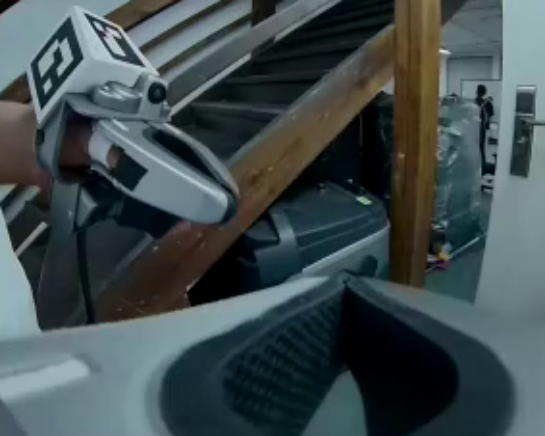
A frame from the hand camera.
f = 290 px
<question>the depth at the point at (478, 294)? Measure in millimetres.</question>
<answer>Approx. 1071 mm.</answer>
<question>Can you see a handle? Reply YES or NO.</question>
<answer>YES.</answer>
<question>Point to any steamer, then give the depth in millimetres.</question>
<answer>I can't find the steamer in this picture.</answer>
